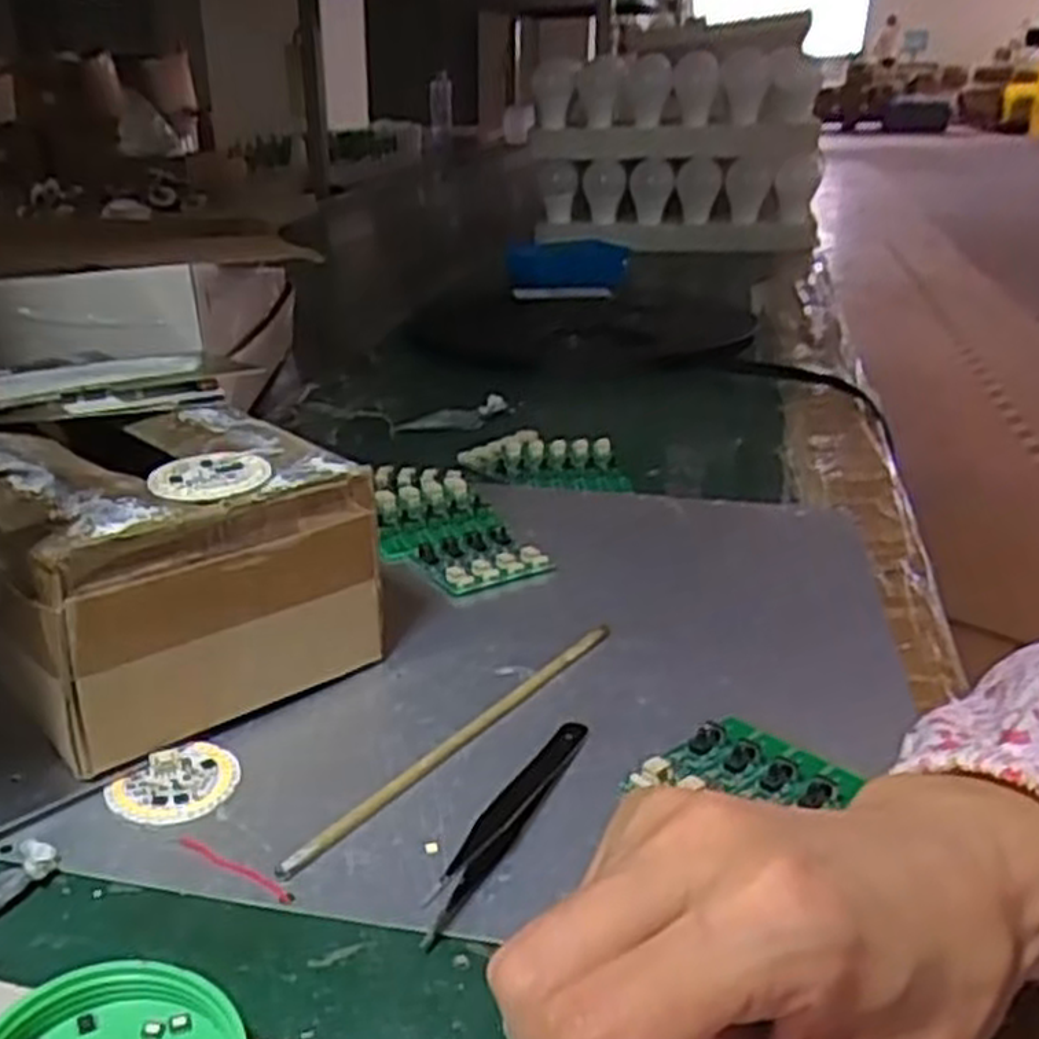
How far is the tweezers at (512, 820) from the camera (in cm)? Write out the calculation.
Edge pixels: (585, 724), (422, 950)
Real size parallel to the image plane: about 9.0 cm
Apparent size = sqrt((585 - 422)^2 + (950 - 724)^2) = 279 px
Focal length: about 1020 px
Distance = focal length * real size / apparent size = 1020 * 9.0 / 279 = 32.9 cm
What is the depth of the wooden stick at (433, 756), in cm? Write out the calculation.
Edge pixels: (277, 876), (608, 629)
Real size parallel to the image plane: about 15.0 cm
Apparent size = sqrt((608 - 277)^2 + (876 - 629)^2) = 413 px
Distance = focal length * real size / apparent size = 1020 * 15.0 / 413 = 37.0 cm
